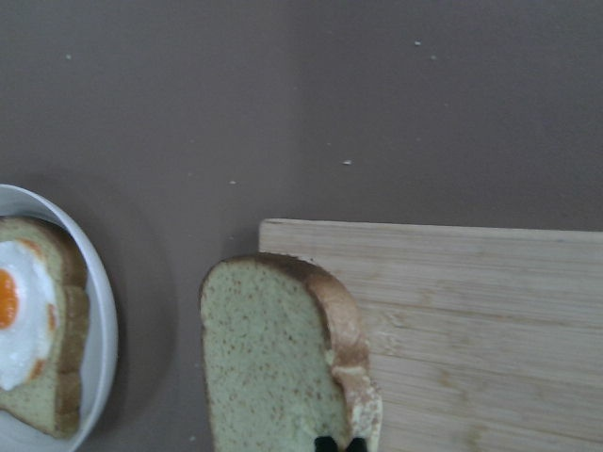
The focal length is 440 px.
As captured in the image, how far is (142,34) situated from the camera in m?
0.290

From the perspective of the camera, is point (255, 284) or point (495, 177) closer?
point (255, 284)

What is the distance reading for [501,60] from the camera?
21.0 centimetres

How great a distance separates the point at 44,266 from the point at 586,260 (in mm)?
308

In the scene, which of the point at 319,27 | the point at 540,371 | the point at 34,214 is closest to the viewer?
the point at 540,371

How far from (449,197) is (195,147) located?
0.156m

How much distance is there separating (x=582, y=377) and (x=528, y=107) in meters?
0.122

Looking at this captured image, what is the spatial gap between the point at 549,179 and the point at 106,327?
0.859ft

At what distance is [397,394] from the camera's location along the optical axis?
0.209 meters

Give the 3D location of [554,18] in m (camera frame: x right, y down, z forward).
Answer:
(0.117, -0.096, 0.202)

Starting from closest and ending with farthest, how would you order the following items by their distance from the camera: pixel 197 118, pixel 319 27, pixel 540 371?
pixel 540 371, pixel 319 27, pixel 197 118

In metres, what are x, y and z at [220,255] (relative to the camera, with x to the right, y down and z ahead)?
(-0.051, 0.019, 0.269)

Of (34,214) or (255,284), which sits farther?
(34,214)

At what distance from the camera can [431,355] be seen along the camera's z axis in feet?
0.669

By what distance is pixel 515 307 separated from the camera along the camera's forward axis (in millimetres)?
191

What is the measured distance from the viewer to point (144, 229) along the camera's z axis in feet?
0.953

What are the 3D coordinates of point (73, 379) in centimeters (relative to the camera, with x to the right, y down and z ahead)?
(-15.6, 10.6, 29.7)

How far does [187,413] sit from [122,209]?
0.464ft

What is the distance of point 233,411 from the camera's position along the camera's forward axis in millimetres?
172

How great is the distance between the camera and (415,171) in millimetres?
226

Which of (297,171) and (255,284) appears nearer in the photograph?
(255,284)

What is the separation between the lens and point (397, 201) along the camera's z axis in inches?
9.01

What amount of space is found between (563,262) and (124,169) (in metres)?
0.263
